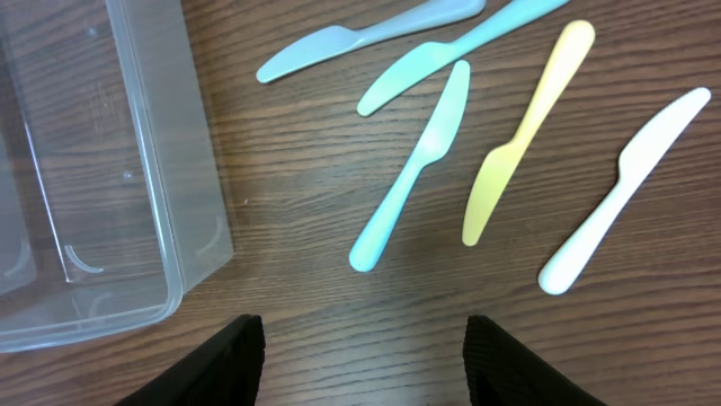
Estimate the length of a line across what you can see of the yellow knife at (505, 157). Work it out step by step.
True size ≈ 16.6 cm
Endpoints: (463, 231), (585, 22)
Apparent size = √((585 - 463)² + (231 - 22)²) = 242 px
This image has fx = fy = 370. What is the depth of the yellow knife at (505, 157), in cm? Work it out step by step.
Depth = focal length · true size / apparent size = 370 · 16.6 / 242 = 25.4 cm
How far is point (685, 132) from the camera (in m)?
0.252
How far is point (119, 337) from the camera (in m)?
0.323
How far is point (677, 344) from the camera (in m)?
0.266
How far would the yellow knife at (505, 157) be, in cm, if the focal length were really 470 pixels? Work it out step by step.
Depth = focal length · true size / apparent size = 470 · 16.6 / 242 = 32.2 cm
